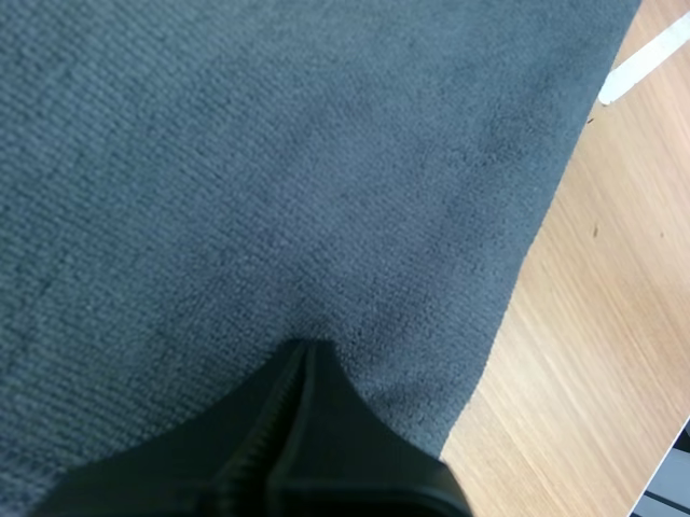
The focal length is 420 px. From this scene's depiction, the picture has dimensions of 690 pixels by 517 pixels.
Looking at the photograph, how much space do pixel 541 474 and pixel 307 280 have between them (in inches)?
4.43

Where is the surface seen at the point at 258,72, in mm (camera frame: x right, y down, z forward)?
(-25, -48, 109)

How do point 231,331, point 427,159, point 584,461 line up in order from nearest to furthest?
point 231,331
point 427,159
point 584,461

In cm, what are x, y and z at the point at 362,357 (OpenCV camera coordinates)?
(0.3, 2.9, 11.8)

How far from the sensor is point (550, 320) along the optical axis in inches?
5.95

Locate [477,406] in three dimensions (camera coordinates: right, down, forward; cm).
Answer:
(4.1, 5.0, 13.7)

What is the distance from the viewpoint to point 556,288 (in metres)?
0.153

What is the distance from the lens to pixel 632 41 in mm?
173

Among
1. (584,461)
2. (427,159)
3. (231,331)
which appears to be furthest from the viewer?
(584,461)

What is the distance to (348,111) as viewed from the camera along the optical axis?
121 millimetres

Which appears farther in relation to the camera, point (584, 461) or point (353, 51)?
point (584, 461)

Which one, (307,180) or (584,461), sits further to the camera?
(584,461)

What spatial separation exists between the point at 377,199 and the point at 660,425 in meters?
0.160

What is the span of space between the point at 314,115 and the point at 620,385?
0.515 feet

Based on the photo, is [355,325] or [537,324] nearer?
[355,325]

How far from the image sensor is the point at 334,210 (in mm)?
118

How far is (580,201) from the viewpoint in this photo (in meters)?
0.158

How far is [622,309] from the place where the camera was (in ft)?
0.549

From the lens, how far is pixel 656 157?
17.7 cm

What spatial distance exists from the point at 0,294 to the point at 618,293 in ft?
0.645

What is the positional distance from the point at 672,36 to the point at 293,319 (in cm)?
20.6

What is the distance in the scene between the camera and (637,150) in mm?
172

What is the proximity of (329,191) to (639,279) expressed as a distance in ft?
0.457
